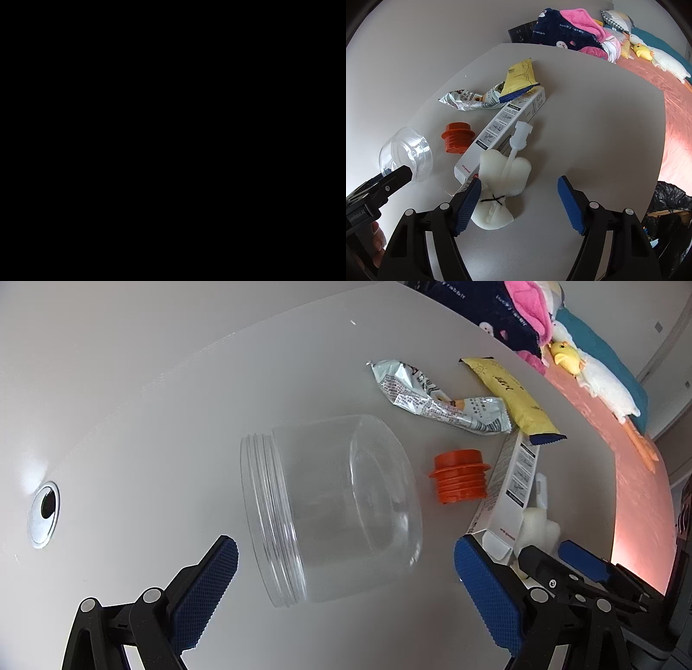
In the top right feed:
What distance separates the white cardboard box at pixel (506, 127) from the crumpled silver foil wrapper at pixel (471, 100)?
About 4.2 inches
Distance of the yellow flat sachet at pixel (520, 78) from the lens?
About 5.5 inches
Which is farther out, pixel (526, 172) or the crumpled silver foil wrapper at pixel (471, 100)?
The crumpled silver foil wrapper at pixel (471, 100)
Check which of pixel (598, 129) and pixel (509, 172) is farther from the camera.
Pixel (598, 129)
